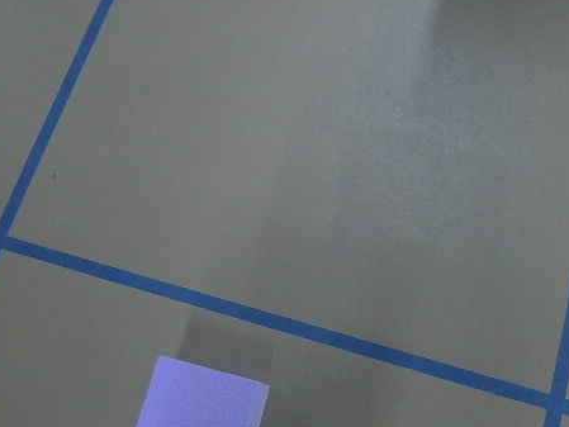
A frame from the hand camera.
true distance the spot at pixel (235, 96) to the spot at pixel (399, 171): 5.4 inches.
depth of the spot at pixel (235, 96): 17.7 inches.
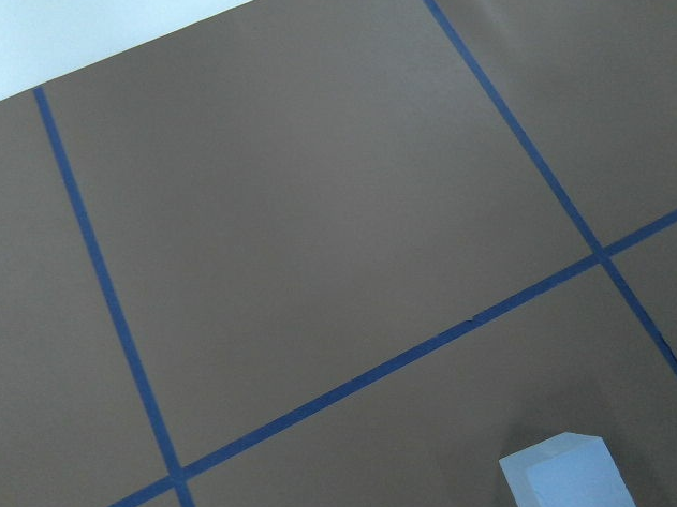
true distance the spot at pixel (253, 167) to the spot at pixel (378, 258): 5.9 inches.
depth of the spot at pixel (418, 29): 20.6 inches.
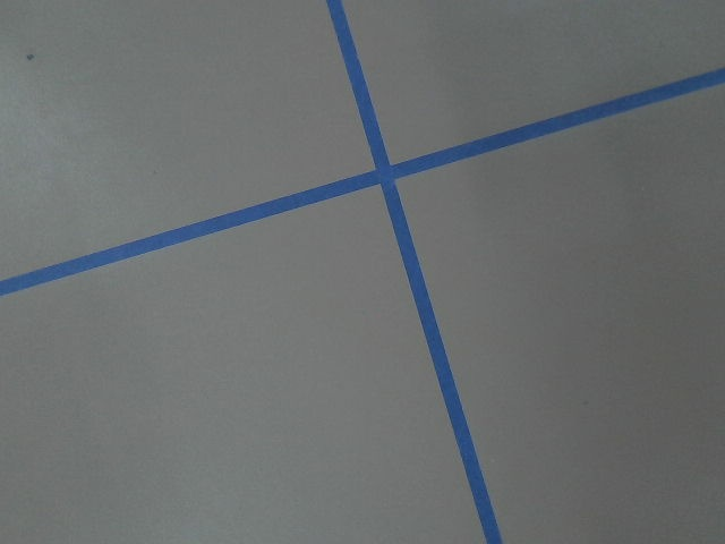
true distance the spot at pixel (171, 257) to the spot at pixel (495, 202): 8.9 inches.
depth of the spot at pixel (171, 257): 14.3 inches.
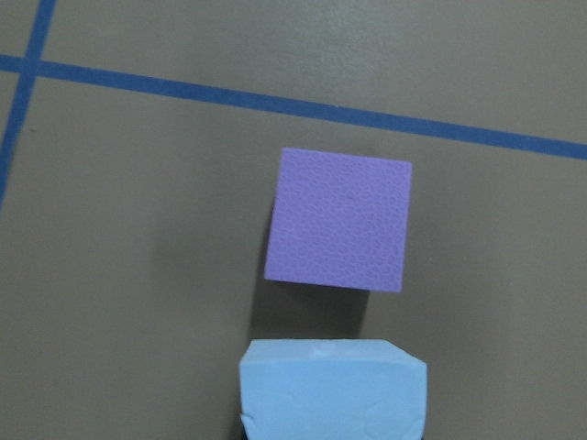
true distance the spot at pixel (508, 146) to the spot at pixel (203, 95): 7.4 inches.
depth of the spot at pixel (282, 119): 10.0 inches.
